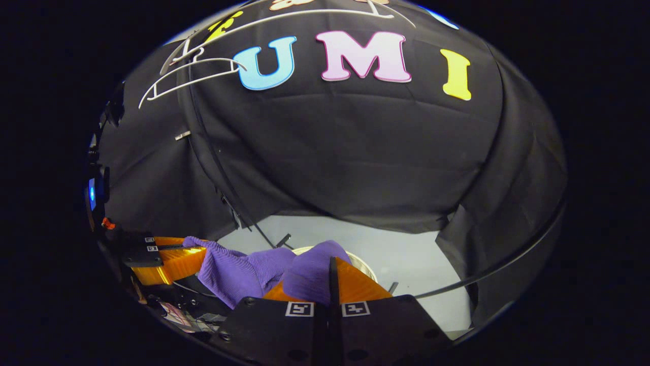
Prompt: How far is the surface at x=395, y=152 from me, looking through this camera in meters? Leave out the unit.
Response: 0.646

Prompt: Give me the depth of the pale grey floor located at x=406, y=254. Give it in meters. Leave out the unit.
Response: 0.843

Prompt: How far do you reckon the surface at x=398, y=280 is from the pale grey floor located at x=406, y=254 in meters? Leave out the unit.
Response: 0.193

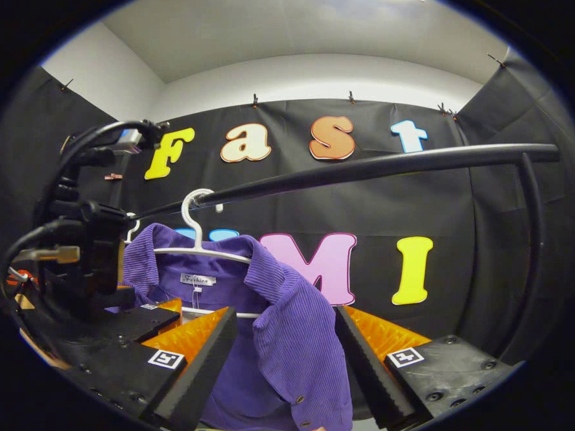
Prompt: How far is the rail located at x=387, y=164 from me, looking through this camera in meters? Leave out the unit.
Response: 0.137

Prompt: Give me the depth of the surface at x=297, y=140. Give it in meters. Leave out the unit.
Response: 0.832

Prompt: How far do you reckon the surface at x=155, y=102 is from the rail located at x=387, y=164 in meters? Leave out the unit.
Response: 2.268

